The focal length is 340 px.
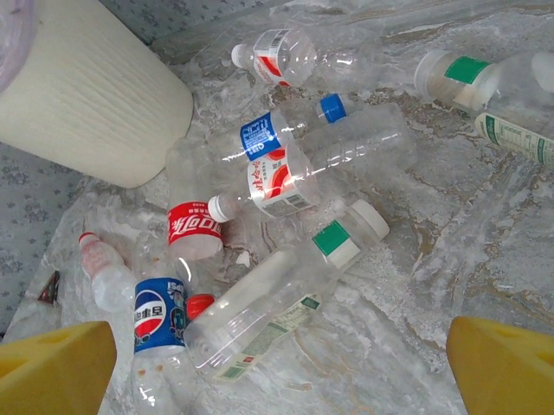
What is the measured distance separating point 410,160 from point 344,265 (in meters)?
0.12

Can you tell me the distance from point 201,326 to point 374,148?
21.5cm

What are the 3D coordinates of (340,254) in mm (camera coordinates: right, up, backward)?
(53, -39, -285)

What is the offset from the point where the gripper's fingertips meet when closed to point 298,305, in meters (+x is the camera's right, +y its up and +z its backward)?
(0.015, -0.044, -0.181)

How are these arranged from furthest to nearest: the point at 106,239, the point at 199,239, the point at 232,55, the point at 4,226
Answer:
the point at 4,226, the point at 106,239, the point at 232,55, the point at 199,239

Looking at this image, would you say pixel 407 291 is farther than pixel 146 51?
No

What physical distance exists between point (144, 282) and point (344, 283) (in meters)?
0.23

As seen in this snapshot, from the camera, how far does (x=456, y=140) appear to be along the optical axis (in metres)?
0.31

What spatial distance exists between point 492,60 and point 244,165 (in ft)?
0.88

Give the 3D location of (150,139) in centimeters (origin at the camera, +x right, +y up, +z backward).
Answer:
(-19.4, 10.4, -51.1)

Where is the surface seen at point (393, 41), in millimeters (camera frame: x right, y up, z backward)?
(134, 195, -390)

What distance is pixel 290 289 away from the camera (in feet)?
0.91

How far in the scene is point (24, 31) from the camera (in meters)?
0.36

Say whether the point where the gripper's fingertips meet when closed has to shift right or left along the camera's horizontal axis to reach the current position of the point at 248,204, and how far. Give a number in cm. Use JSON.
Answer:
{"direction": "left", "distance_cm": 3.1}

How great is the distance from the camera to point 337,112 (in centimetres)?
35.1

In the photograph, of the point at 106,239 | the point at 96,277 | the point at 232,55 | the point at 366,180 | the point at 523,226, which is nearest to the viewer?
the point at 523,226

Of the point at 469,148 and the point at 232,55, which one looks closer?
the point at 469,148

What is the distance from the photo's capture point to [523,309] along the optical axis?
0.775 ft

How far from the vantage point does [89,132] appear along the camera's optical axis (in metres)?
0.45

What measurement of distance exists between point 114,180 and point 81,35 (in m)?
0.23

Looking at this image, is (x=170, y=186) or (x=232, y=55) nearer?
(x=170, y=186)

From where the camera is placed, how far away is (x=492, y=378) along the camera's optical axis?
0.248 feet

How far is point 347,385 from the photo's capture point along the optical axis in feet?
0.93

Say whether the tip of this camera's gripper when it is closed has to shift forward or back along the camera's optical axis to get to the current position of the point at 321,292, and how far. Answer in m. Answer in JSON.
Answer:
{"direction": "forward", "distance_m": 0.199}

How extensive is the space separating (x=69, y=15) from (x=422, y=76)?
1.305ft

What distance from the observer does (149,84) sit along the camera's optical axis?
491 millimetres

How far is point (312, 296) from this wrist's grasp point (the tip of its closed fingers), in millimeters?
193
